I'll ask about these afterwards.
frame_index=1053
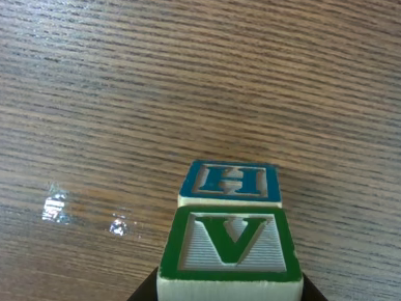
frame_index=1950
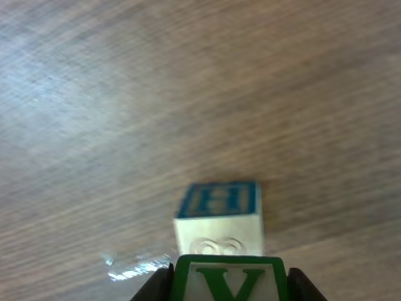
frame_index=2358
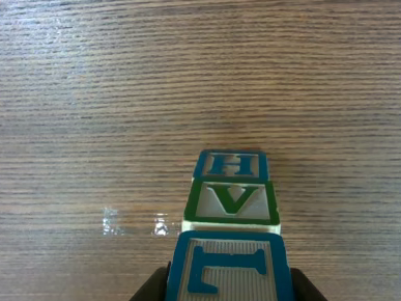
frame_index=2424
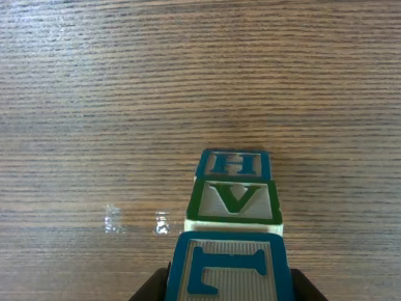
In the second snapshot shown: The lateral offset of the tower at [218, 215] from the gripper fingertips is 0.4 centimetres to the left.
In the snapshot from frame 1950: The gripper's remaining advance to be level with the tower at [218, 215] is 2.7 centimetres.
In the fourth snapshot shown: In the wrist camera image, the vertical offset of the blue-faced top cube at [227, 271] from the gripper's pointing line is 1.2 centimetres up.
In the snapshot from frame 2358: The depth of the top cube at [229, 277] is 8.1 centimetres.
